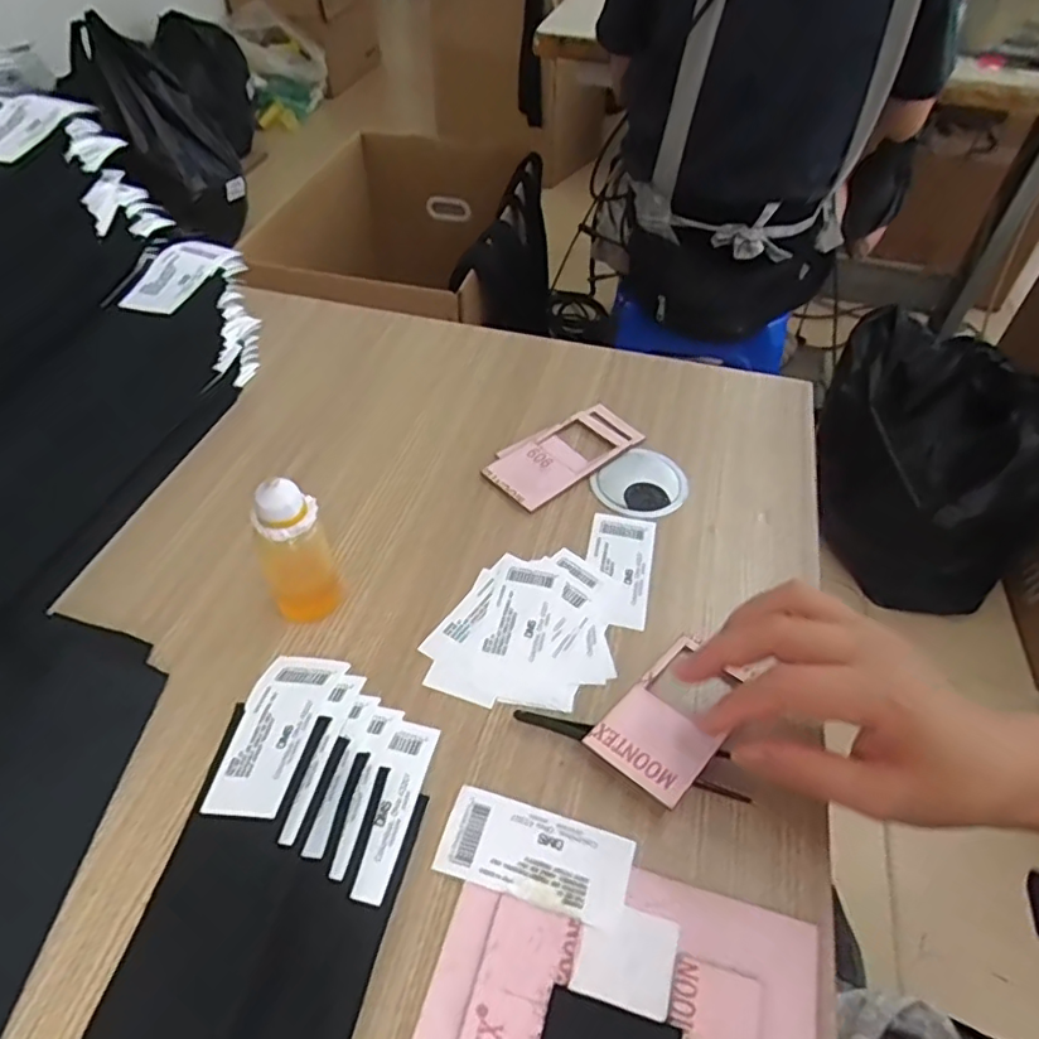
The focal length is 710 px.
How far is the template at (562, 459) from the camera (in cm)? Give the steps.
Edge pixels: (500, 491), (616, 416)
True size ~ 9.7 cm
Size in the image = sqrt((616 - 500)**2 + (491 - 416)**2) = 138 px
Depth = focal length * true size / size in the image = 710 * 9.7 / 138 = 49.9 cm
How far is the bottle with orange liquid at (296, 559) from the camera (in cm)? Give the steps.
Edge pixels: (271, 478), (316, 621)
True size ~ 8.0 cm
Size in the image = sqrt((316 - 271)**2 + (621 - 478)**2) = 150 px
Depth = focal length * true size / size in the image = 710 * 8.0 / 150 = 37.9 cm
